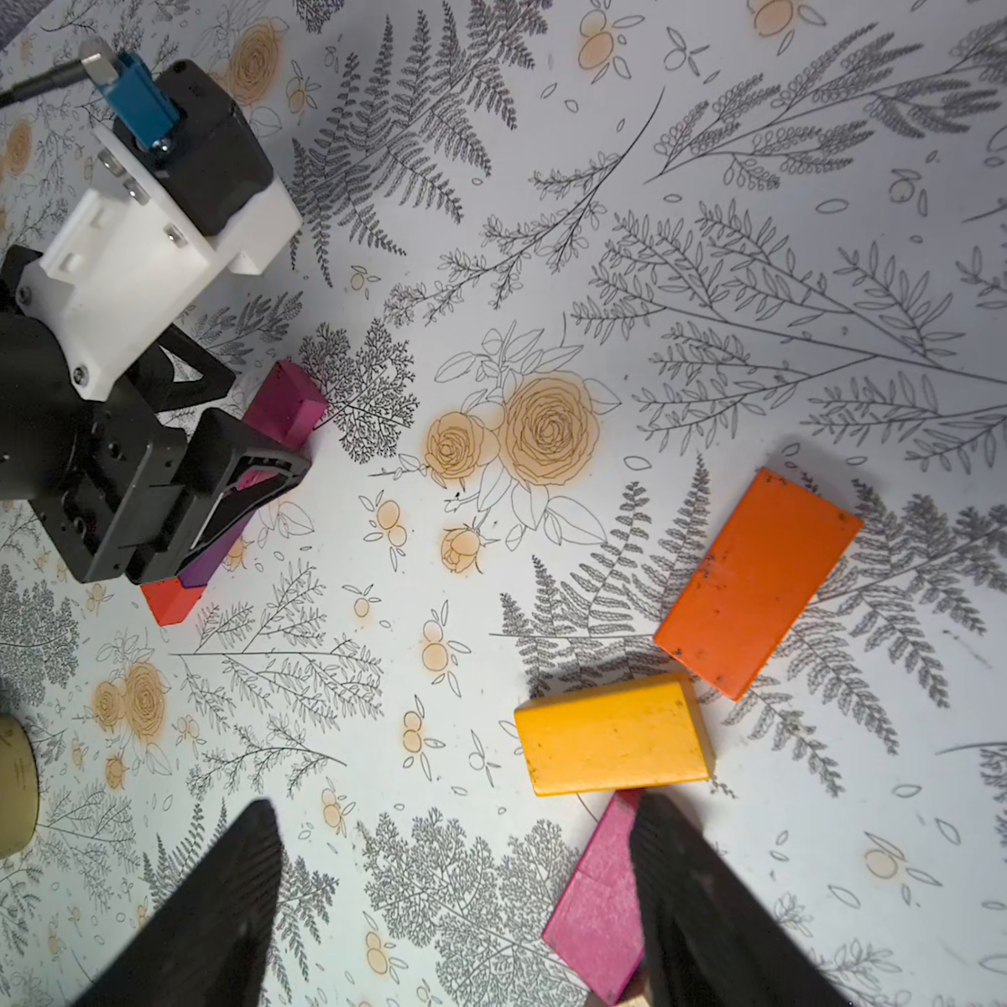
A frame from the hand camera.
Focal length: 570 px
The range from the camera to the magenta block at 592,931 is 7 inches.
The nearer to the camera, of the yellow block at 620,736 and the purple block at 289,404, is the yellow block.
The purple block at 289,404 lies at a distance from the magenta block at 592,931 of about 9 inches.
